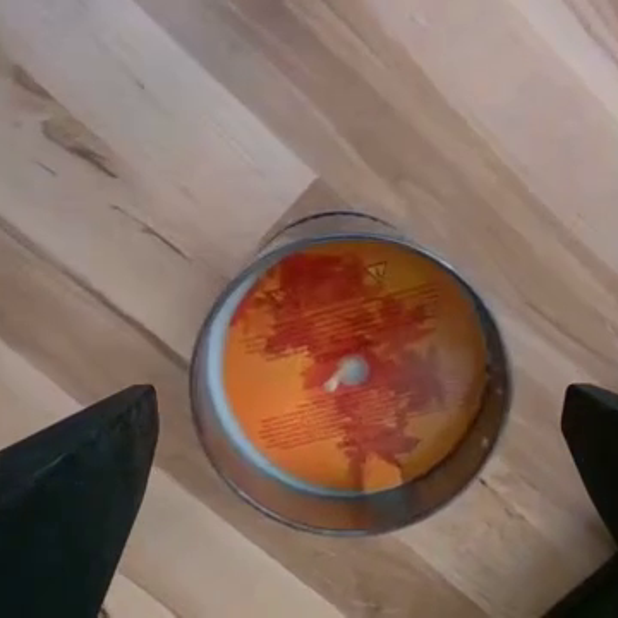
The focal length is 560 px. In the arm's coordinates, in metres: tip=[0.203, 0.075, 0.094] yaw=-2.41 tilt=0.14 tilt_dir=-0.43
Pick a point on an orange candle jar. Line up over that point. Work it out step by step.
Orange candle jar: pixel (349, 378)
Spot straight below the gripper: (369, 348)
Error right in the image ~ -0.005 m
Error up in the image ~ -0.009 m
Image right, in the arm's axes = (cos(yaw), sin(yaw)) = (cos(-2.41), sin(-2.41)) = (-0.744, -0.668)
Image up, in the arm's axes = (-sin(yaw), cos(yaw)) = (0.668, -0.744)
Move = error right * image right + error up * image up = -0.005 * (-0.744, -0.668) + (-0.009) * (0.668, -0.744) = (-0.002, 0.010) m
Target = tip + move = (0.203, 0.075) + (-0.002, 0.010) = (0.201, 0.085) m
Length of the move = sqrt((-0.002)**2 + 0.010**2) = 0.010 m
Lined up already (within 0.02 m)? 0.010 < 0.02, so yes
